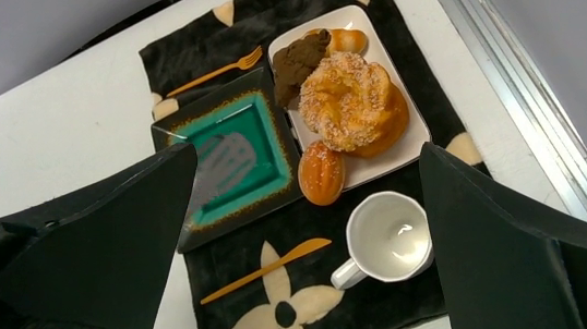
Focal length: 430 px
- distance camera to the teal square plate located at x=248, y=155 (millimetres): 604
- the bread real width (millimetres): 56
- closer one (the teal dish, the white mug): white mug
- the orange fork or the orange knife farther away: orange fork
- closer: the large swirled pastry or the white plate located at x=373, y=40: large swirled pastry
